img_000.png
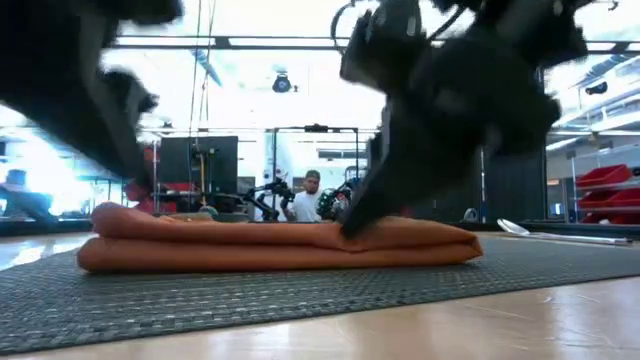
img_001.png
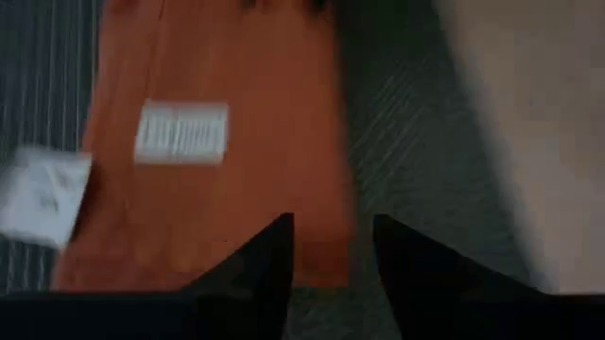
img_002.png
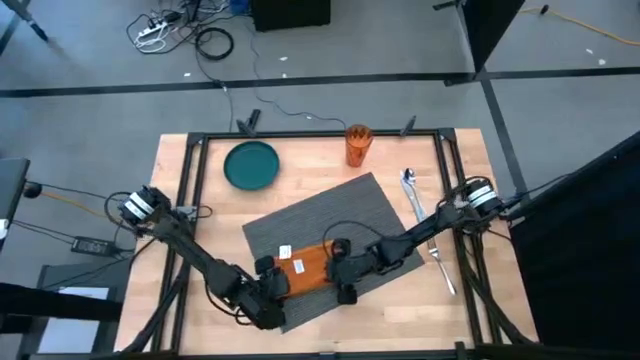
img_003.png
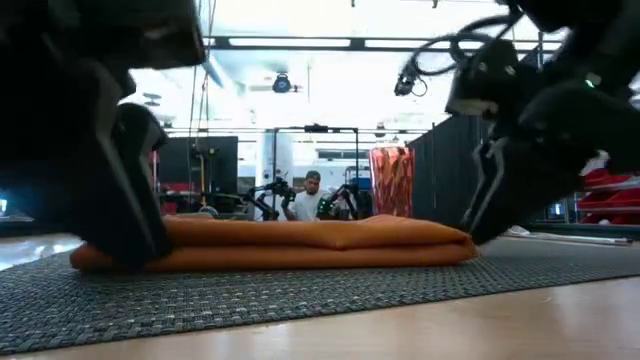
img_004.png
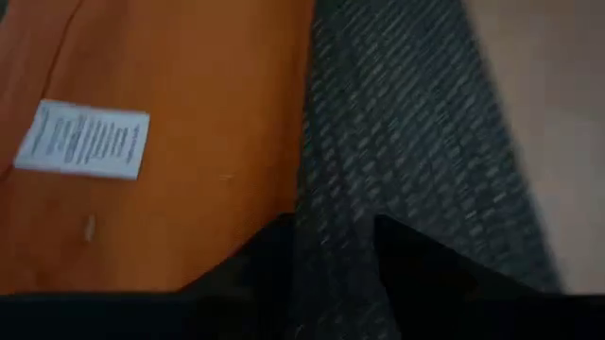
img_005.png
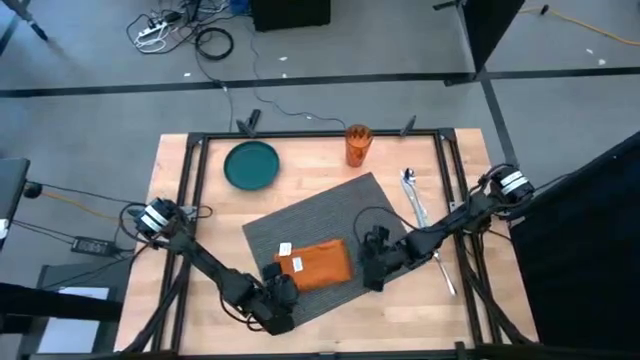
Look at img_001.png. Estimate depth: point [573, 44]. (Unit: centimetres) Close to 20.3 cm.
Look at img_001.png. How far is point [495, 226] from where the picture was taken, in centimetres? The depth is 16.3 cm.
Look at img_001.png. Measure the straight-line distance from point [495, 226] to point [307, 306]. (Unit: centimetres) I'd say 10.9 cm.
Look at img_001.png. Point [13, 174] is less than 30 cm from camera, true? Yes
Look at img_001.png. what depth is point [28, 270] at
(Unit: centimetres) Point [28, 270] sits about 14.7 cm away.
